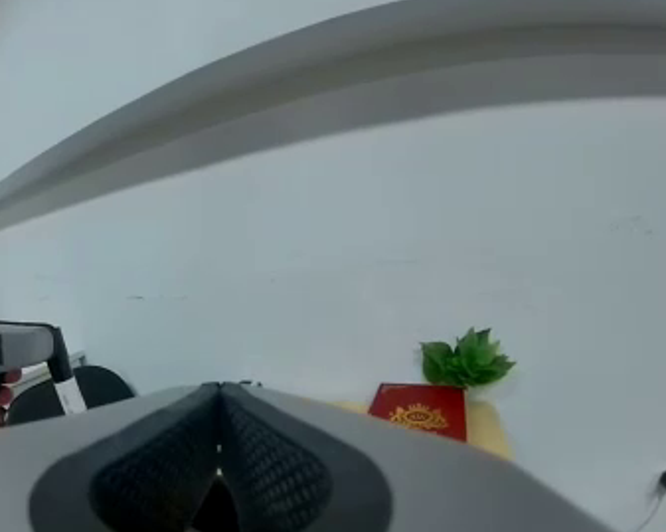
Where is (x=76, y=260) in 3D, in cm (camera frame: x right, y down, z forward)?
(-91.9, -0.3, 81.7)

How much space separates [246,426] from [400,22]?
0.659 m

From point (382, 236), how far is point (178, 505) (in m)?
0.613

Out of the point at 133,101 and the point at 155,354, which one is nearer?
the point at 133,101

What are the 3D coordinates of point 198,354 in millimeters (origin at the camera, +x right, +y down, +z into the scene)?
(-361, 261, 769)

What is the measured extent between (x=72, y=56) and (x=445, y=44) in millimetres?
1011

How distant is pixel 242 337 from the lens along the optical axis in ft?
2.418

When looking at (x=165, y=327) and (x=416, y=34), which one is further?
(x=165, y=327)

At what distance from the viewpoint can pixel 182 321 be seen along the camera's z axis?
2.497 feet

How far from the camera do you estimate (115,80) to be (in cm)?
51.3

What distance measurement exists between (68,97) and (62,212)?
0.482 meters

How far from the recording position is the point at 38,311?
919 mm

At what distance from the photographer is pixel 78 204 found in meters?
0.776

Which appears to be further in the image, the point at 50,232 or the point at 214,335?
the point at 50,232

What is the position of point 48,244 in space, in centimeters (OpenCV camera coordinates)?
(-113.1, -6.7, 84.0)

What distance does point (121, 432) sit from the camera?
0.058 metres

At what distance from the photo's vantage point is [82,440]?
1.94 inches

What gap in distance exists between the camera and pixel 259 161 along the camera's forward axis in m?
0.660

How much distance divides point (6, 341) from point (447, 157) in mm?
709

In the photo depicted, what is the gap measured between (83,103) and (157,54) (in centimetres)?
28.8

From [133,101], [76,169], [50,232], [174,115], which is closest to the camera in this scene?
[133,101]

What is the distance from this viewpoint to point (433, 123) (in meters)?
0.600

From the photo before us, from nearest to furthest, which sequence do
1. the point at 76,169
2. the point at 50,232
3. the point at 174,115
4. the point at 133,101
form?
1. the point at 133,101
2. the point at 174,115
3. the point at 76,169
4. the point at 50,232
